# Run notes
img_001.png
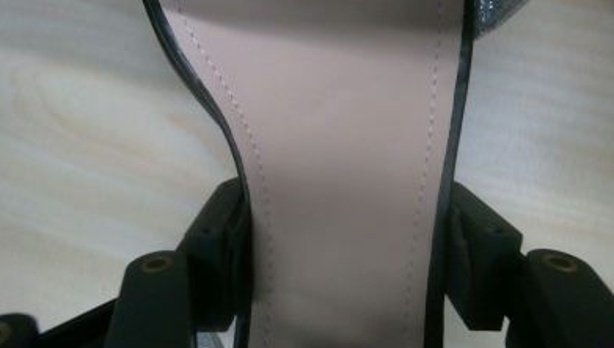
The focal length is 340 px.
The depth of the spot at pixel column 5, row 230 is sixteen centimetres.
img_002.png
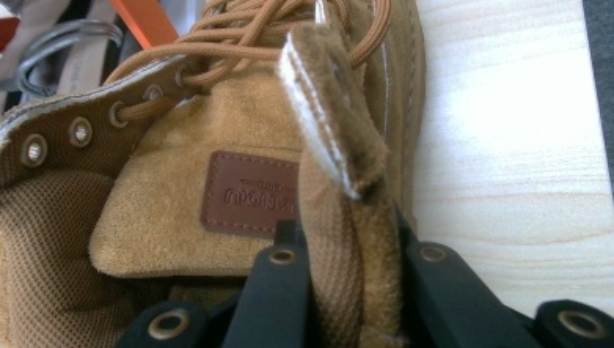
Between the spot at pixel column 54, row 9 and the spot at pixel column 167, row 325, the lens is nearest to the spot at pixel column 167, row 325.
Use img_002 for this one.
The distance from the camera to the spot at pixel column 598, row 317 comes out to six centimetres.
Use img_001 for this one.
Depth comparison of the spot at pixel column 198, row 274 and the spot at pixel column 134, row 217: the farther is the spot at pixel column 134, row 217.
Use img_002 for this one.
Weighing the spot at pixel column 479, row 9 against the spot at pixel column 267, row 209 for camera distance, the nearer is the spot at pixel column 267, row 209.
